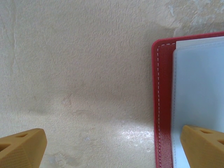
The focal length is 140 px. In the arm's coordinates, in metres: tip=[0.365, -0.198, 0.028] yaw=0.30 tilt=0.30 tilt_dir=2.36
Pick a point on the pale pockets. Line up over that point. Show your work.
Pale pockets: at (199, 87)
Where the gripper would land: (114, 124)
Error right in the image ~ 0.055 m
Error up in the image ~ 0.033 m
Image right, in the arm's axes = (cos(yaw), sin(yaw)) = (cos(0.30), sin(0.30)) = (0.955, 0.296)
Image up, in the arm's axes = (-sin(yaw), cos(yaw)) = (-0.296, 0.955)
Move = error right * image right + error up * image up = 0.055 * (0.955, 0.296) + 0.033 * (-0.296, 0.955) = (0.043, 0.048) m
New position = tip + move = (0.365, -0.198) + (0.043, 0.048) = (0.408, -0.150) m
Length of the move = sqrt(0.043**2 + 0.048**2) = 0.064 m
Lined up already (within 0.02 m)? 0.064 >= 0.02, so no
